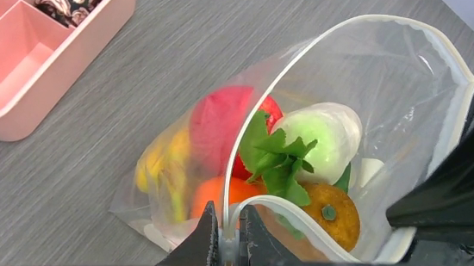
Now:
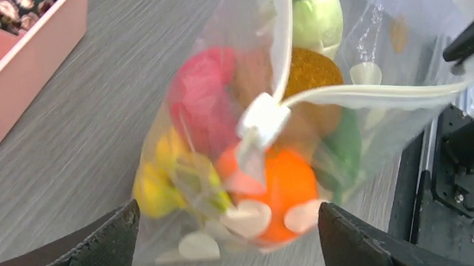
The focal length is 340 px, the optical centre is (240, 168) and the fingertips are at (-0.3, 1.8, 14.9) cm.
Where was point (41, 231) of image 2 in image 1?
[70, 197]
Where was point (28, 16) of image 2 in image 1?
[78, 11]
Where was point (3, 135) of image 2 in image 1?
[50, 108]
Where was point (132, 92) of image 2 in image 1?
[166, 79]
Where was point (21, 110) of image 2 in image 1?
[68, 87]
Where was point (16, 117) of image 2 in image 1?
[63, 92]
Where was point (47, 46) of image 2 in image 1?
[94, 34]
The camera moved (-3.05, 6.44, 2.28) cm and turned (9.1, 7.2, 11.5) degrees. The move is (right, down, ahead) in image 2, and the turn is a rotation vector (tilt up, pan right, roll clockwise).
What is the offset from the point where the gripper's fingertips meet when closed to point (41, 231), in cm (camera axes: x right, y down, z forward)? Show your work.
Match in image 1: (70, 197)
Lens distortion: small
Without the rotation = (70, 197) rotated by (-9.1, -7.2, -11.5) degrees = (22, 299)
Shift in y = 299 - 231 = 68 px
Pixels from centre = 299 - 168 = 131 px
Depth = (focal length * move down - pixels from centre * move ahead) / shift = (340 * 6.44 - 131 * 2.28) / 68 = (2189.6 - 298.68) / 68 = 1890.92 / 68 = 27.8 cm
Right of the camera ≈ -16.5 cm
Down from the camera ≈ 5.2 cm
Offset = (right, down, depth) - fingertips = (-16.5, 5.2, 27.8) - (-0.3, 1.8, 14.9) = (-16.2, 3.4, 12.9) cm
Between the fingers? no
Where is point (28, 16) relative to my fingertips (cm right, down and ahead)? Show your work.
Match in image 1: (78, 11)
Lens distortion: small
Without the rotation = (78, 11) rotated by (-9.1, -7.2, -11.5) degrees = (8, 103)
Shift in y = 103 - 16 = 87 px
Pixels from centre = 103 - 168 = -65 px
Depth = (focal length * move down - pixels from centre * move ahead) / shift = (340 * 6.44 - (-65) * 2.28) / 87 = (2189.6 - (-148.2)) / 87 = 2337.8 / 87 = 26.9 cm
Right of the camera ≈ -17.1 cm
Down from the camera ≈ -12.2 cm
Offset = (right, down, depth) - fingertips = (-17.1, -12.2, 26.9) - (-0.3, 1.8, 14.9) = (-16.8, -14.0, 12.0) cm
Between the fingers? no
